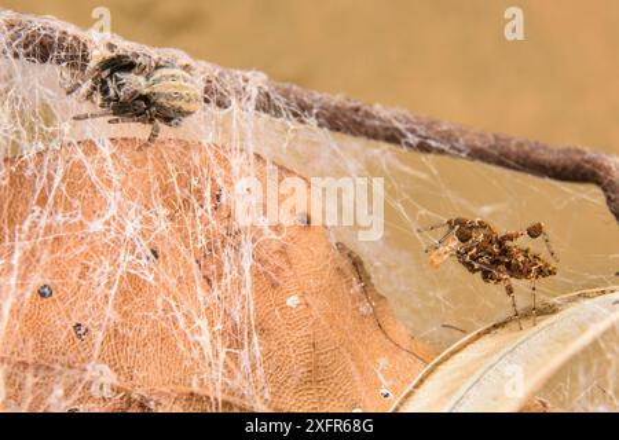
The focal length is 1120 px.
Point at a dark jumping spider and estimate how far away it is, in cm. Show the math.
Pixel: (493, 253)
Endpoints: (418, 230), (555, 274)
Size in the image = √((555 - 418)² + (274 - 230)²) = 144 px
True size ≈ 1.0 cm
Distance = focal length × true size / size in the image = 1120 × 1.0 / 144 = 7.8 cm
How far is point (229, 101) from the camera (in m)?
0.077
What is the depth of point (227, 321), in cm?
7.0
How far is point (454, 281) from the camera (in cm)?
8.1
